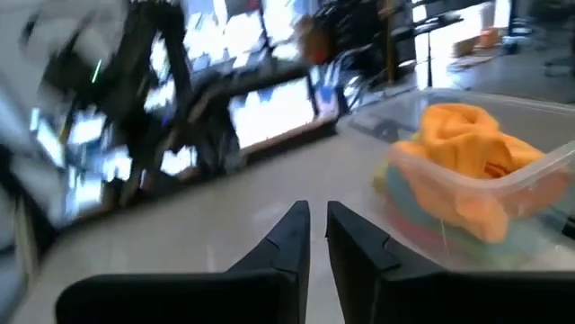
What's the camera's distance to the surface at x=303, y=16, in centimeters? 239.4 cm.
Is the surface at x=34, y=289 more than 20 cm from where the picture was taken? Yes.
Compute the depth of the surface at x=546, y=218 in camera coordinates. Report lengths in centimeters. 32.4 cm.
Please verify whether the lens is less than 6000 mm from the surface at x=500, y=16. Yes.
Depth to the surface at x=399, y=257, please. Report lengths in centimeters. 6.3 cm.
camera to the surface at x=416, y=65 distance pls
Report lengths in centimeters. 343.2 cm.
